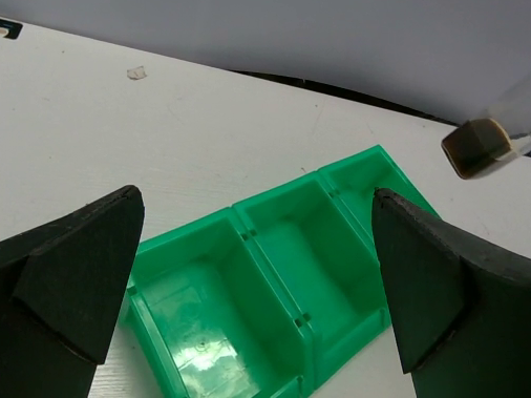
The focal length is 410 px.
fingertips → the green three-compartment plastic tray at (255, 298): 26.9cm
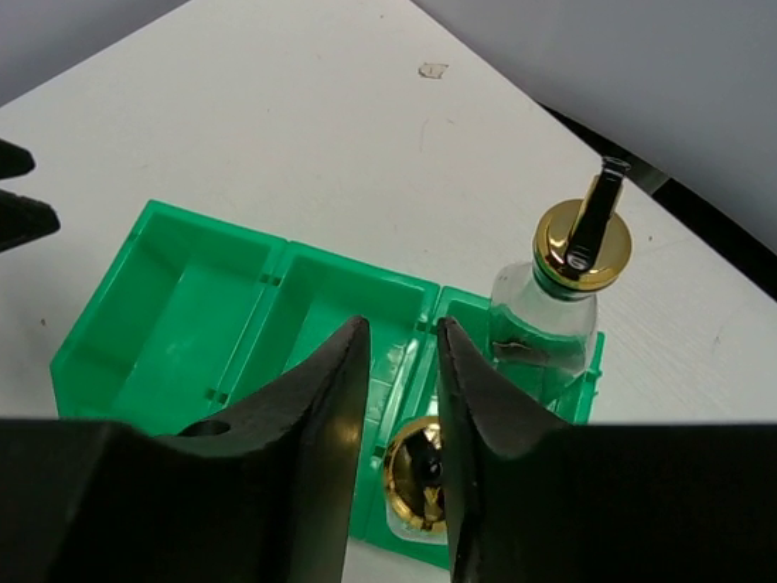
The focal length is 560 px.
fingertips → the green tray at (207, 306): 37.7cm
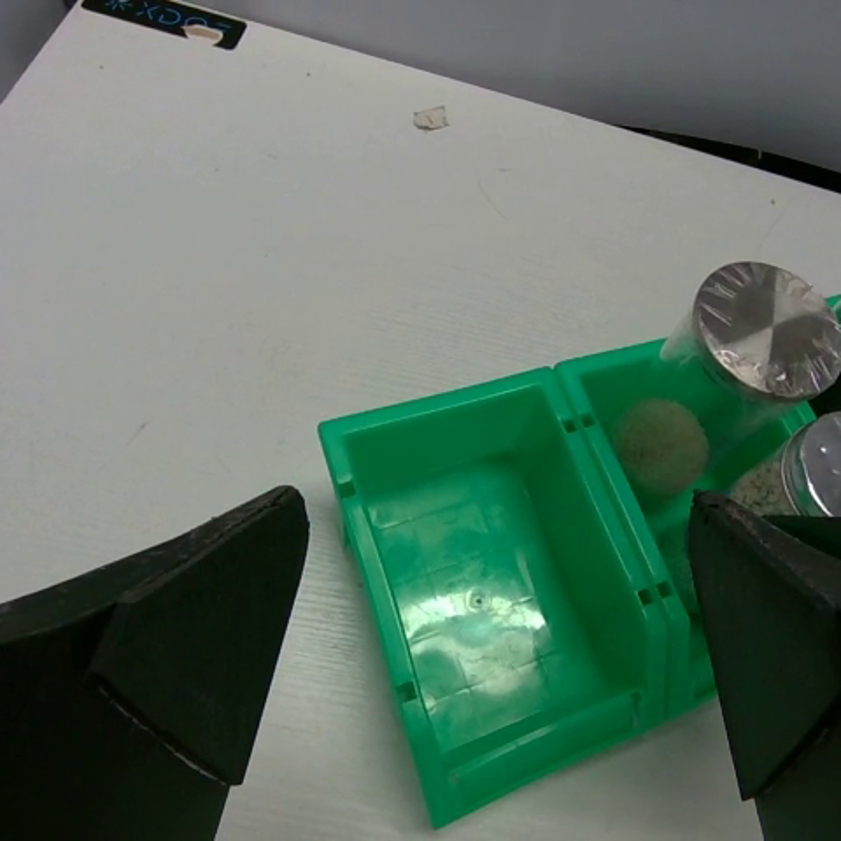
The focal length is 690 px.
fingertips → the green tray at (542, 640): 23.9cm
